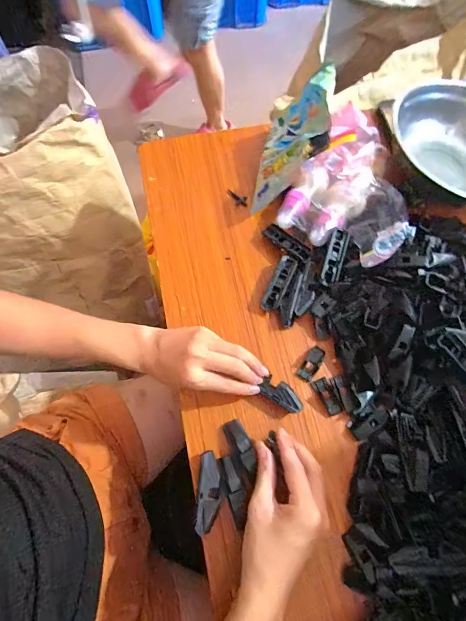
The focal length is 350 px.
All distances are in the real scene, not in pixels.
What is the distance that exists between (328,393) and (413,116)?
401 mm

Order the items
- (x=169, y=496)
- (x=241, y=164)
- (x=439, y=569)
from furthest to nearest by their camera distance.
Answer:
(x=169, y=496) > (x=241, y=164) > (x=439, y=569)

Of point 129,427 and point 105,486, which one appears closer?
point 105,486

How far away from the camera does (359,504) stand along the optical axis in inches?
13.17

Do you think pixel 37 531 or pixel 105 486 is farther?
pixel 105 486

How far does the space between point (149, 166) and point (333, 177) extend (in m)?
0.26

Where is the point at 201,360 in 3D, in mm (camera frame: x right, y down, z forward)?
(-29, 47, 330)

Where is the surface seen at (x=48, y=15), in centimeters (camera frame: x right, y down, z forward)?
(-82.4, -131.8, 156.5)

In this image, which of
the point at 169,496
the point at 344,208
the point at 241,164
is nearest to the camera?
the point at 344,208

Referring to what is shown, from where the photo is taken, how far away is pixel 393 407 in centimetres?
36.8

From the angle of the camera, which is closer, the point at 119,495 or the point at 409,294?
the point at 409,294

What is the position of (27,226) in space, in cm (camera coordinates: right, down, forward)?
(-36.3, -14.9, 61.8)

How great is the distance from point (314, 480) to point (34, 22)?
216.4 centimetres

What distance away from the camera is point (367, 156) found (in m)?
0.45

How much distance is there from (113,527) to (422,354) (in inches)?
16.26

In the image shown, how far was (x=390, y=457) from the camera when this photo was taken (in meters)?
0.34

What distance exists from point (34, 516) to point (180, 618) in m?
0.26

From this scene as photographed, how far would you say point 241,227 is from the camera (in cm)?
47.3

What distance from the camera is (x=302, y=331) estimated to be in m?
0.41

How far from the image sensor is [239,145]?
52.2 centimetres

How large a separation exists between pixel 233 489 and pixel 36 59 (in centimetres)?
80.9

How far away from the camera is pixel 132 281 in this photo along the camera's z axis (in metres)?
0.79

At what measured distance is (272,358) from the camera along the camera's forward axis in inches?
16.02
